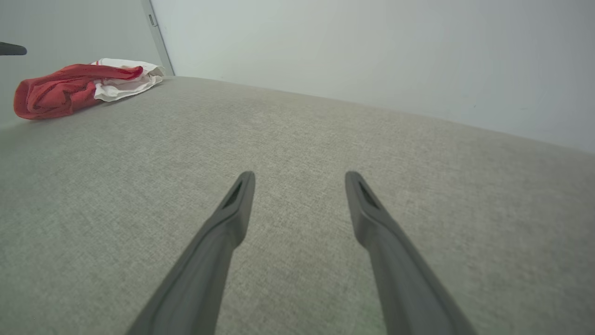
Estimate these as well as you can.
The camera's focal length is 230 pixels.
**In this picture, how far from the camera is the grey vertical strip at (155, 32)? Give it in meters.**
0.760 meters.

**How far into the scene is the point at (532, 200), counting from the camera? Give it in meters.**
0.148 meters.

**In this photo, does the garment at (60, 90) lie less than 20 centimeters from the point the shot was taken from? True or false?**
False.

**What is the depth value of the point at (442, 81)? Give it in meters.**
0.407 meters.

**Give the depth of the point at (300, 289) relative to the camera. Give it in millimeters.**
108 millimeters.

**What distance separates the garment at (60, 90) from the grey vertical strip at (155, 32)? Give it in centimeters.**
60.9 centimeters.

